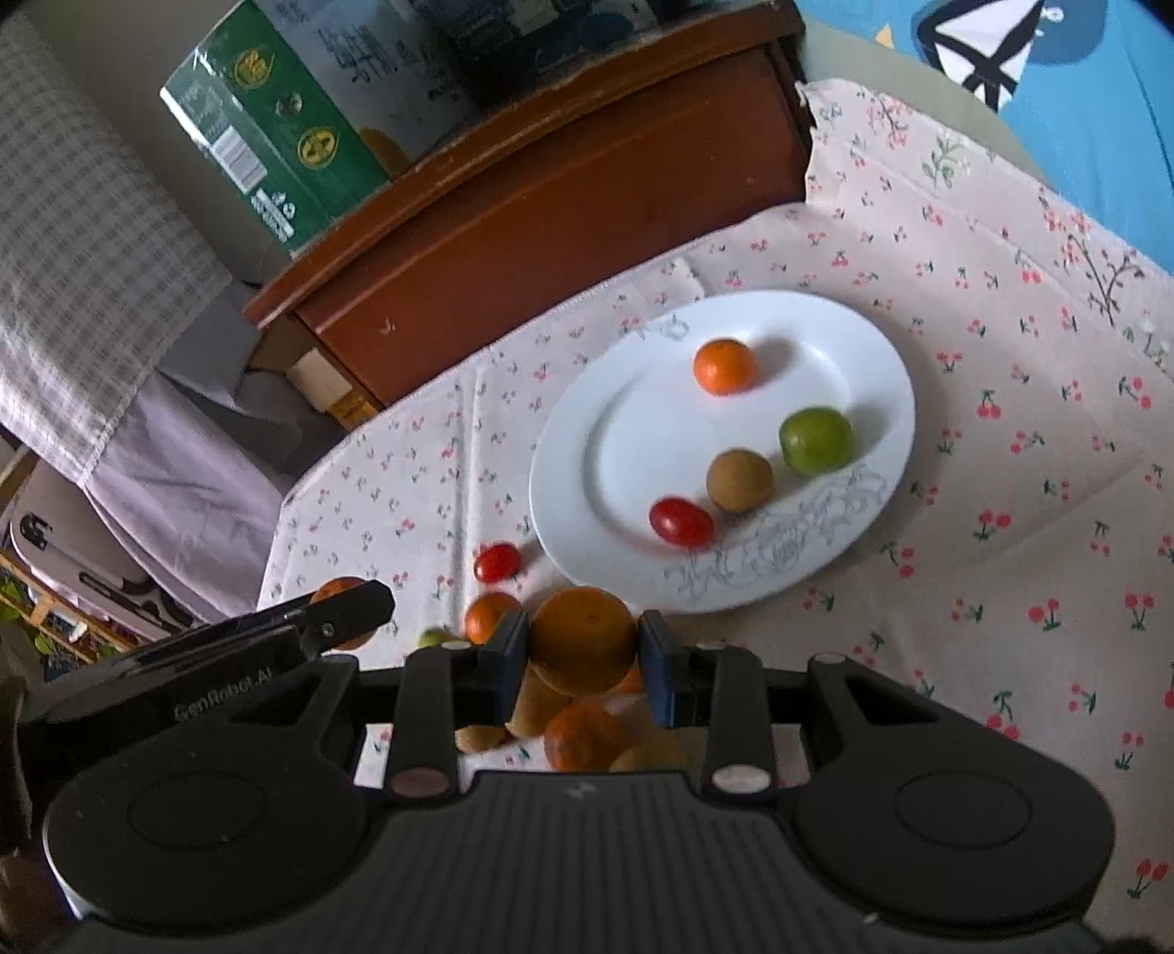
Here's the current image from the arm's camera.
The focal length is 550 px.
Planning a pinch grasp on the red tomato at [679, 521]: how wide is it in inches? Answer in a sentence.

A grasp on the red tomato at [679, 521] requires a jaw opening of about 0.8 inches.

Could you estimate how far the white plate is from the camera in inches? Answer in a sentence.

The distance from the camera to the white plate is 11.8 inches.

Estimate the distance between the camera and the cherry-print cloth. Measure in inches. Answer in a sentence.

The camera sees the cherry-print cloth at a depth of 6.1 inches.

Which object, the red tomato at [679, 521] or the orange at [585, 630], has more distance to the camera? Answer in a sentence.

Checking the red tomato at [679, 521] against the orange at [585, 630], the farther from the camera turns out to be the red tomato.

